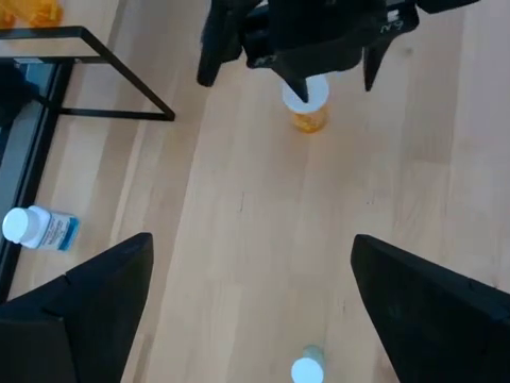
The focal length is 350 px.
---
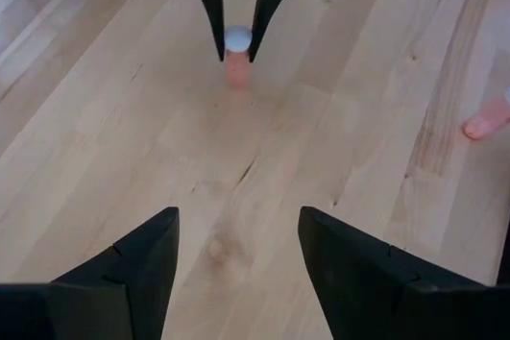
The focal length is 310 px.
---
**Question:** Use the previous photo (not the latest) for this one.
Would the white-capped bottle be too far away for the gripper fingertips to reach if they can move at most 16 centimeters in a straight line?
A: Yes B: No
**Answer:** A

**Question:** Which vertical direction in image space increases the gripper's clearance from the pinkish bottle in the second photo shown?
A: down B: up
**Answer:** A

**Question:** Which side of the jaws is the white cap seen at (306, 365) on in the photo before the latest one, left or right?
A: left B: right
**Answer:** B

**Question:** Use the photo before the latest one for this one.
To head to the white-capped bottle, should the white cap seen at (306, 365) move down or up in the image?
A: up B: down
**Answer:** A

